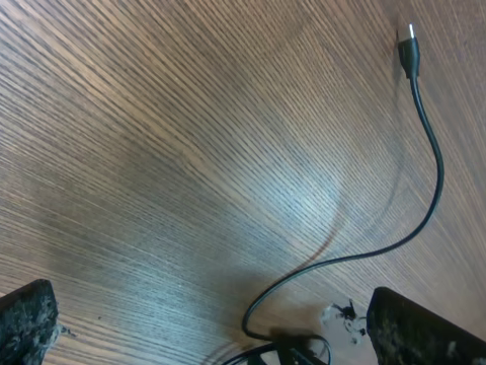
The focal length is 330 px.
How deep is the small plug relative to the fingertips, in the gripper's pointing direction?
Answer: about 5.3 inches
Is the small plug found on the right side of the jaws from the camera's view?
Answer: yes
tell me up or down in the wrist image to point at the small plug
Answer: up
